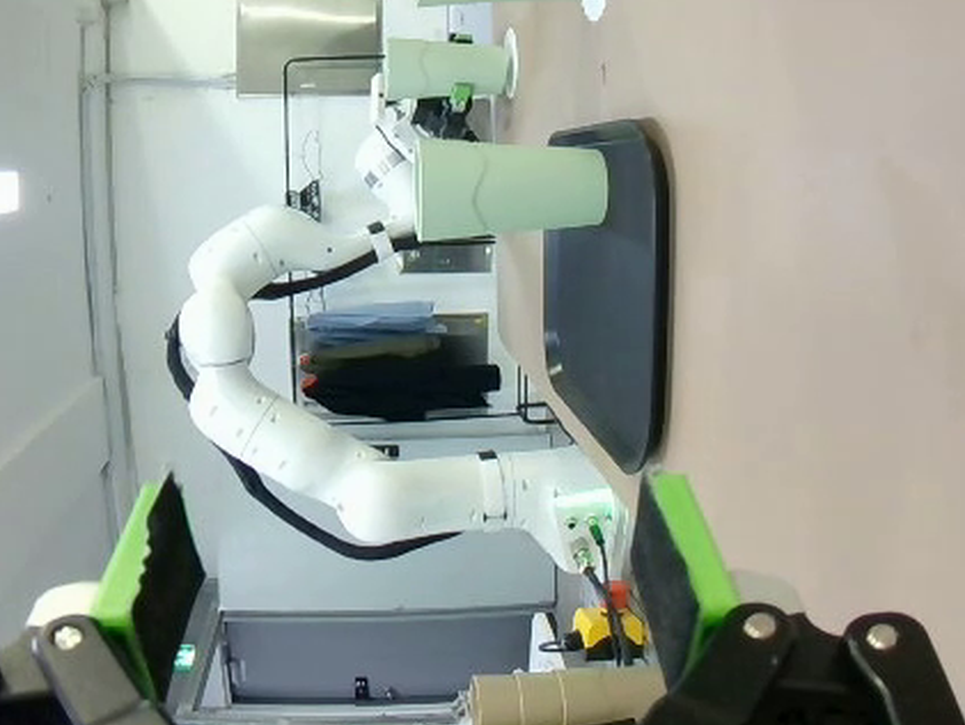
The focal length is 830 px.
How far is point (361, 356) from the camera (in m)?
4.387
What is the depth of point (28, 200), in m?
3.434
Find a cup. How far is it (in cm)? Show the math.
Location: (480, 189)
Endpoints: (511, 145), (511, 230)
Apparent size = 230 - 145 = 85 px
Real size ≈ 6.9 cm
Depth = focal length · real size / apparent size = 830 · 6.9 / 85 = 67.4 cm
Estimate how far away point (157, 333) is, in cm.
445.0
